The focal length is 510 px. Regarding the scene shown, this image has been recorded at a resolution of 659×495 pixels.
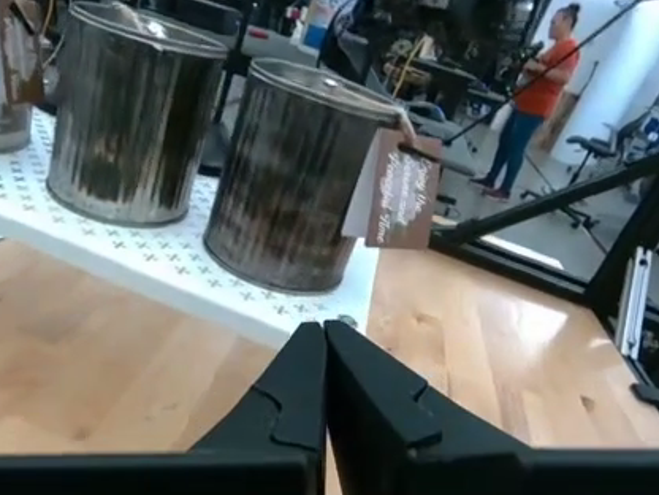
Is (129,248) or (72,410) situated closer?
(129,248)

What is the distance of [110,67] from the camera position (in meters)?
0.21

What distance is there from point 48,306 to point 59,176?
174 mm

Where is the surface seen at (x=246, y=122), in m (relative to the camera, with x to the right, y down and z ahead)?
(-0.036, -0.054, 0.220)

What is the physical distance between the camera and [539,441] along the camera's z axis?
1.460 ft

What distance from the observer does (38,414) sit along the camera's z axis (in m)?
0.29

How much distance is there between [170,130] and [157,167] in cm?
1.9

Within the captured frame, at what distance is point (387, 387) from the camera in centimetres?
7.5

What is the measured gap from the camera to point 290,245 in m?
0.23

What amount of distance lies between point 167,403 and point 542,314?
0.52 metres

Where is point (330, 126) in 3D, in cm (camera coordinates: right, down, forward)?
(0.0, -4.9, 20.8)

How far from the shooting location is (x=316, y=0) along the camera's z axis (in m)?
1.23

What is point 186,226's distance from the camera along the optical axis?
266 millimetres

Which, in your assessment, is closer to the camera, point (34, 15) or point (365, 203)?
point (365, 203)

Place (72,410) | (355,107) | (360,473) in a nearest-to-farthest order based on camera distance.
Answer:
(360,473) < (355,107) < (72,410)

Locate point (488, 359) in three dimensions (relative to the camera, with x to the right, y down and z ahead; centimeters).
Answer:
(15.8, 11.3, 53.9)

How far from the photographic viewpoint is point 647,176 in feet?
2.32

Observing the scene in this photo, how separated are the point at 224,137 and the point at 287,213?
161mm

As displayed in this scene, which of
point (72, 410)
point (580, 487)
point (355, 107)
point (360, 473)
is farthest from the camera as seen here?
point (72, 410)

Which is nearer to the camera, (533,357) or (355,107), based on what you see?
(355,107)

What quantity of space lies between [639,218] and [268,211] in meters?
0.66

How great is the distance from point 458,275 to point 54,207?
572 millimetres

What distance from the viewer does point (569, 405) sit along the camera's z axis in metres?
0.51
